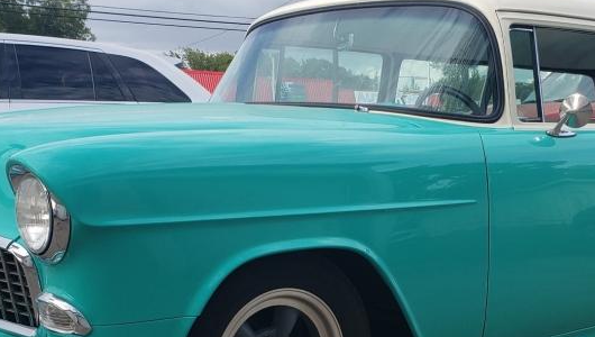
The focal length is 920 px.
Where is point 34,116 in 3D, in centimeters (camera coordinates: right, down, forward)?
(-88, -17, 312)

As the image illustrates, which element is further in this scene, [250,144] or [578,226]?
[578,226]

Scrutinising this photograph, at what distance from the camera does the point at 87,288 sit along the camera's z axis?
2.39 meters

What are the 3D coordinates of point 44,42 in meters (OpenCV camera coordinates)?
(-1.93, -0.96, 7.14)

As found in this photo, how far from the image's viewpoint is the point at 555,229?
133 inches

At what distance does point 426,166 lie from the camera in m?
3.03

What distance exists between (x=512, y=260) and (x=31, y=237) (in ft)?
5.52

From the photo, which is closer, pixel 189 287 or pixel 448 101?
pixel 189 287

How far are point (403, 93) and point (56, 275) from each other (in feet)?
5.33

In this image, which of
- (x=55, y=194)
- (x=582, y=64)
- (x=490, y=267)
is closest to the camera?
(x=55, y=194)

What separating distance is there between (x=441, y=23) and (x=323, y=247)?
1250 mm

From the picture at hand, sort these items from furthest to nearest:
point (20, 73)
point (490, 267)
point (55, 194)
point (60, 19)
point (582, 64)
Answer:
point (60, 19)
point (20, 73)
point (582, 64)
point (490, 267)
point (55, 194)

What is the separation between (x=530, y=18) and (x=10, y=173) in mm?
2148

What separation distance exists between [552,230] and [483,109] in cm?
52

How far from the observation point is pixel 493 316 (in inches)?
127

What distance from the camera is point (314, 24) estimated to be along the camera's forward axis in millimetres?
4053

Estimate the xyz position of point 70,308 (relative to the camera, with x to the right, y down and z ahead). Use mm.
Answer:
(-582, 359, 2383)

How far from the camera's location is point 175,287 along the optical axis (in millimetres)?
2490

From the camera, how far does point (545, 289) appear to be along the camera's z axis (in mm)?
3374

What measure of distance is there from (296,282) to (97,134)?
2.38ft

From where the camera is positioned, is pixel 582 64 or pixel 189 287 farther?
pixel 582 64

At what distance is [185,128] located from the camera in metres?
2.76

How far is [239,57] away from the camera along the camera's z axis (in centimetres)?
436
